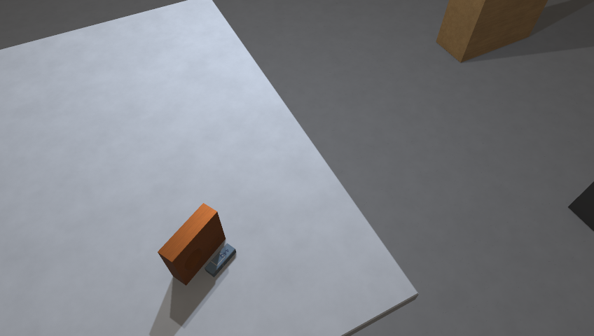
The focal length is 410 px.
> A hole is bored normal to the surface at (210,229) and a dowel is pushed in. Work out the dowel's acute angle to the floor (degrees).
0°
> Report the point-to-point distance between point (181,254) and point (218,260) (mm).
88 mm
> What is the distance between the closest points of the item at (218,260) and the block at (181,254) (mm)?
11 mm
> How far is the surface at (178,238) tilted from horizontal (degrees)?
0°
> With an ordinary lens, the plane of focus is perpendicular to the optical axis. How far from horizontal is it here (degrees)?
37°
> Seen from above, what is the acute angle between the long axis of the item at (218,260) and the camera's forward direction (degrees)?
36°
